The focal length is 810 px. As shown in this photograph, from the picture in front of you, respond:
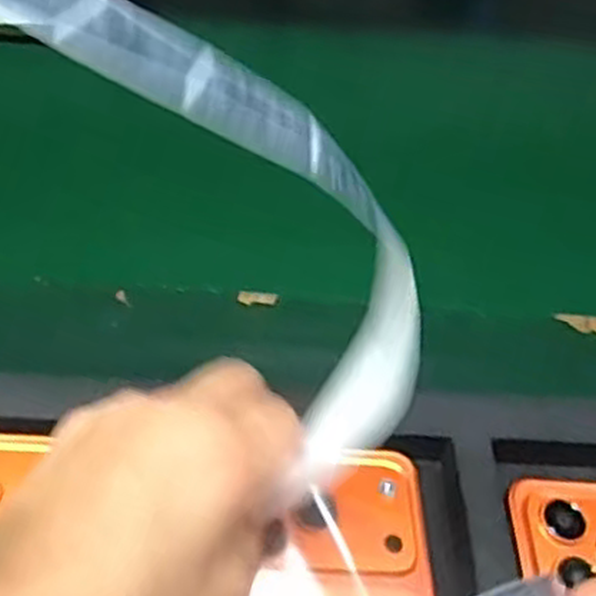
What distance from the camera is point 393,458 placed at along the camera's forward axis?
33.1 cm

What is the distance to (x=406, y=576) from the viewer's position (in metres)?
0.305

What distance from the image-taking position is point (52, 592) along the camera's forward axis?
217mm

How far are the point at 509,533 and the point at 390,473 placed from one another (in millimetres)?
46

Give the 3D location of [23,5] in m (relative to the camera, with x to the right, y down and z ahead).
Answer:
(-0.072, -0.076, 0.198)

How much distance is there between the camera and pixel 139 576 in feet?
0.734

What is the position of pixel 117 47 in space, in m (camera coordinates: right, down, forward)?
(-0.049, -0.067, 0.209)

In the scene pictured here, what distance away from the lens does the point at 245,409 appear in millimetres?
257

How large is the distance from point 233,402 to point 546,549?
0.135m

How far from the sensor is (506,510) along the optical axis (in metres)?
0.323

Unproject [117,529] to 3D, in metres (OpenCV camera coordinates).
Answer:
(-0.050, 0.063, 0.227)

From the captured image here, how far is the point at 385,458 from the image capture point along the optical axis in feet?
1.081

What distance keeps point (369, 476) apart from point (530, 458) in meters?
0.065

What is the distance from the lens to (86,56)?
0.197 meters

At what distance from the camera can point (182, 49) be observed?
0.227m
